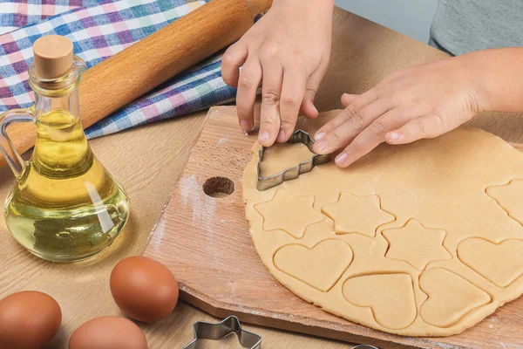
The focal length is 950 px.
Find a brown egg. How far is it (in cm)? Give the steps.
Location: (144, 289)
Endpoints: (114, 267), (172, 310)
Size in the image = sqrt((172 - 114)^2 + (310 - 267)^2) = 72 px
Real size: about 5.3 cm
Distance = focal length * real size / size in the image = 950 * 5.3 / 72 = 69.9 cm
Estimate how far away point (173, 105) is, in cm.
90.8
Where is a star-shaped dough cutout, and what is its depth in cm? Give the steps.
Location: (357, 214)
Endpoints: (322, 210), (395, 218)
Size in the image = sqrt((395 - 322)^2 + (218 - 210)^2) = 73 px
Real size: about 6.1 cm
Distance = focal length * real size / size in the image = 950 * 6.1 / 73 = 79.4 cm
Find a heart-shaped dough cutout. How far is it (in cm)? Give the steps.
Location: (315, 263)
Endpoints: (274, 263), (351, 262)
Size in the image = sqrt((351 - 274)^2 + (263 - 262)^2) = 77 px
Real size: about 6.1 cm
Distance = focal length * real size / size in the image = 950 * 6.1 / 77 = 75.3 cm
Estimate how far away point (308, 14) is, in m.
0.894
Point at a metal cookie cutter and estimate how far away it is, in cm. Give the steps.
Location: (291, 170)
Endpoints: (257, 186), (314, 142)
Size in the image = sqrt((314 - 257)^2 + (186 - 142)^2) = 72 px
Real size: about 6.1 cm
Distance = focal length * real size / size in the image = 950 * 6.1 / 72 = 80.5 cm
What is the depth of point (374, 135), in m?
0.816
